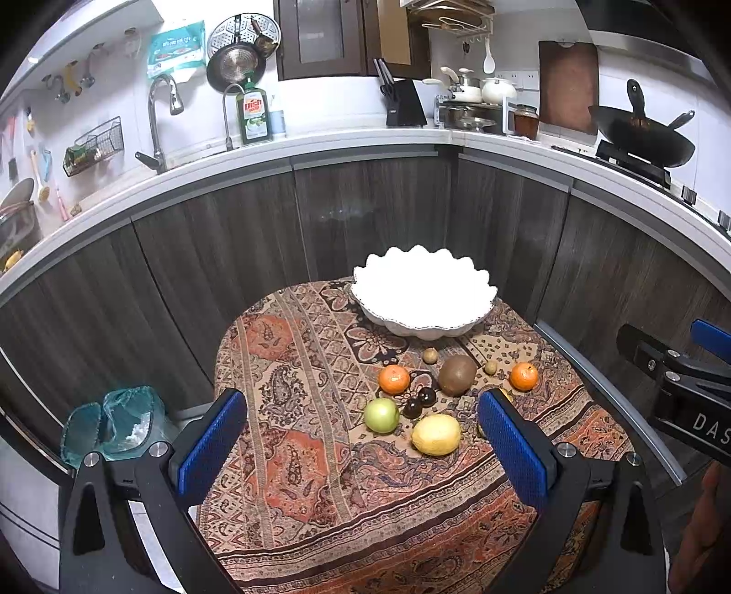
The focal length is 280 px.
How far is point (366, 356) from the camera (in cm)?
48.0
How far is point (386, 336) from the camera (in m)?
0.516
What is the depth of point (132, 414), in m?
0.664
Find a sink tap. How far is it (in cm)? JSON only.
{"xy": [156, 161], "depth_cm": 67.6}
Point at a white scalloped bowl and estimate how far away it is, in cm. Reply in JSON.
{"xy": [422, 294], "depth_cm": 59.6}
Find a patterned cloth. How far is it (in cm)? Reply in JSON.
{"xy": [313, 504], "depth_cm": 28.2}
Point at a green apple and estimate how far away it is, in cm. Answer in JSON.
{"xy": [382, 411], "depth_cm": 34.6}
